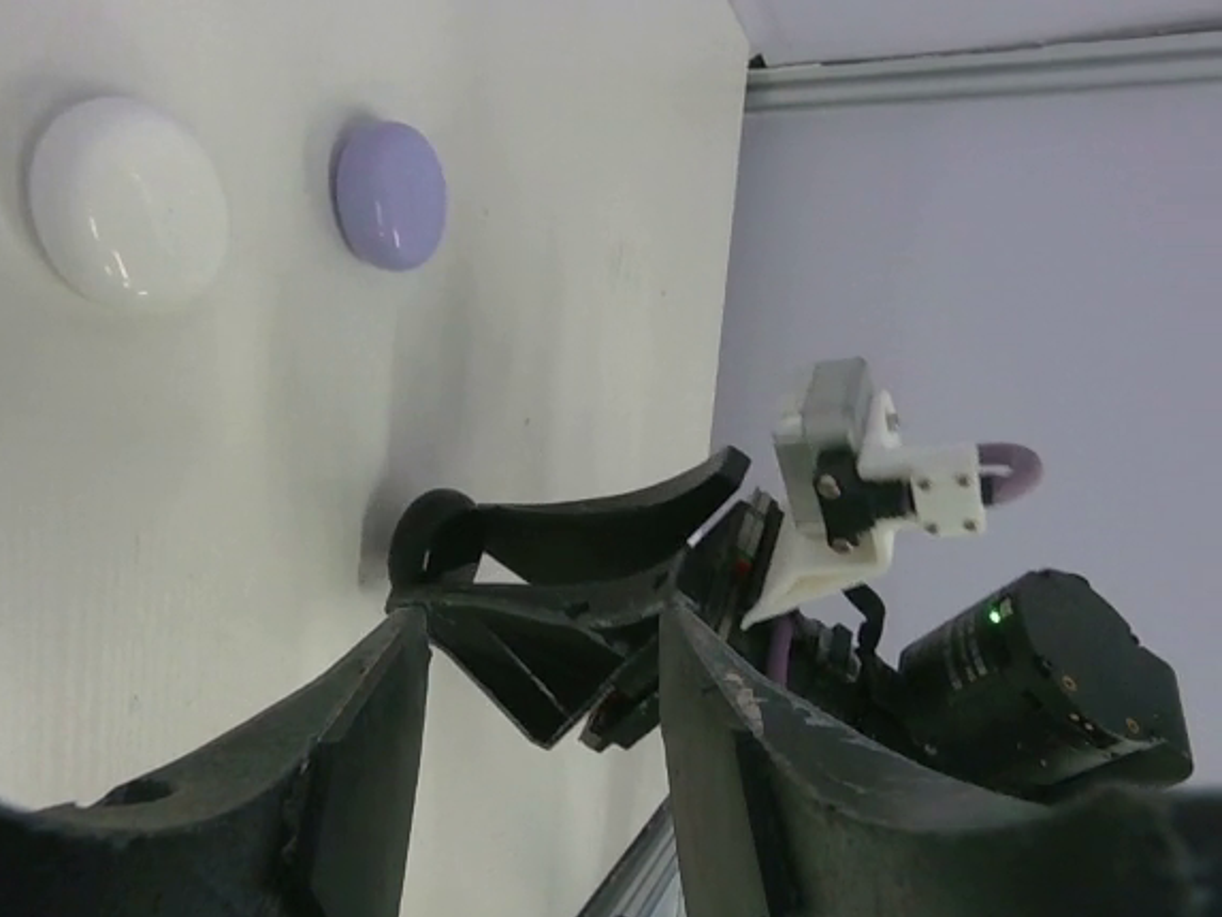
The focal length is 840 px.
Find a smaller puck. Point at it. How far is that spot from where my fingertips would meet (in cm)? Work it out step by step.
Where the fingertips would meet: pixel (539, 617), depth ≈ 14.9 cm
Smaller puck: pixel (393, 192), depth ≈ 27.8 cm
Forward = object depth − fingertip depth = 27.8 − 14.9 = 12.9 cm
Right of the fingertips ≈ -5.1 cm
Down from the fingertips ≈ -12.5 cm
Straight-line distance = √(forward² + right² + down²) = √(12.9² + (-5.1)² + (-12.5)²) = 18.7 cm
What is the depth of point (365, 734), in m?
0.092
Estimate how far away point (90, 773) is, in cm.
22.0
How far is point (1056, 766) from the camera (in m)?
0.239
